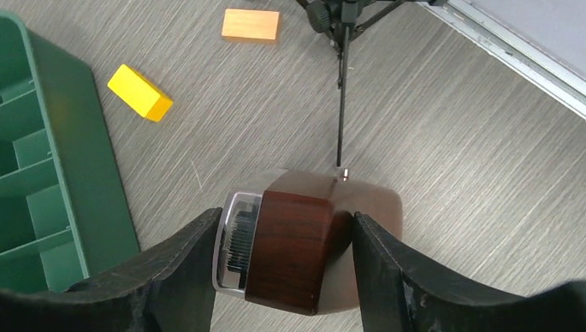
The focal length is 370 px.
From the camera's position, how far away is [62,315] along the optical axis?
4.6cm

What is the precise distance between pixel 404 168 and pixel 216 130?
17.0 cm

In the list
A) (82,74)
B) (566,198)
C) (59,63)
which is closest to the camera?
(566,198)

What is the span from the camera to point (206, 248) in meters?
0.119

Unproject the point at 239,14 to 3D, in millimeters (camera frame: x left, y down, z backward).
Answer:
(48, -134, -332)

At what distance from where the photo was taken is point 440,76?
1.010 feet

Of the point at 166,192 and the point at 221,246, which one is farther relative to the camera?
the point at 166,192

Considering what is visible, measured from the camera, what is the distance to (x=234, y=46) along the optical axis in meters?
0.345

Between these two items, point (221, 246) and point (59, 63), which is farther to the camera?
point (59, 63)

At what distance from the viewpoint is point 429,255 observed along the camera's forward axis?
0.976ft

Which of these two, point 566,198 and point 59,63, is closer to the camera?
point 566,198

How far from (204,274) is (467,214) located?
0.244 metres

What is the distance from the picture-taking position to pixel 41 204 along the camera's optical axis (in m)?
0.367

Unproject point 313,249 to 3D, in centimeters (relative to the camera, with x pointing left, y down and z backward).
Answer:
(-0.7, 2.8, -12.3)

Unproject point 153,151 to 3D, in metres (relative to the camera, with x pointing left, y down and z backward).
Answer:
(0.132, -0.013, -0.352)

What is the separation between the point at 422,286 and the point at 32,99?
0.352 m

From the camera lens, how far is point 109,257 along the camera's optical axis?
0.963 feet

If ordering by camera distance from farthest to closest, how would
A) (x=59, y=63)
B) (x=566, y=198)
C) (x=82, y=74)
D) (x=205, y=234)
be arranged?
(x=82, y=74), (x=59, y=63), (x=566, y=198), (x=205, y=234)

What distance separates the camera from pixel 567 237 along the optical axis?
279mm

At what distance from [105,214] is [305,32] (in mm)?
233

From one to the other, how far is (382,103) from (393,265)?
24.3cm

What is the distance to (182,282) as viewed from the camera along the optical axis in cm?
9.4

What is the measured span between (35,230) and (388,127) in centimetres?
35.7
